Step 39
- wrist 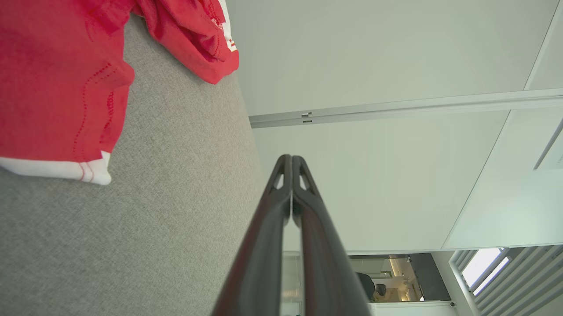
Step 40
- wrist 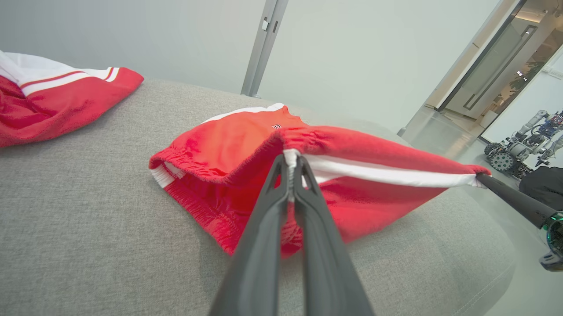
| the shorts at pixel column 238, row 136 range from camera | 27.0 cm |
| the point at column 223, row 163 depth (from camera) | 22.3 cm |
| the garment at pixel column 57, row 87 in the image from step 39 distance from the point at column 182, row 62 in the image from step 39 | 10.5 cm |
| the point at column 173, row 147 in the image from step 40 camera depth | 20.0 cm |
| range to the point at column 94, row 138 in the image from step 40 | 21.2 cm |
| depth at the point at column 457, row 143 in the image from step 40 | 274.7 cm |
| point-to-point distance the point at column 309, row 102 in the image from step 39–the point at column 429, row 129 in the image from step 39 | 45.3 cm |
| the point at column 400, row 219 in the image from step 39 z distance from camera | 109.3 cm |
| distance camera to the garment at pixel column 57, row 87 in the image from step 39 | 10.0 cm |
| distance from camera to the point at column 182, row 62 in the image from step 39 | 19.0 cm |
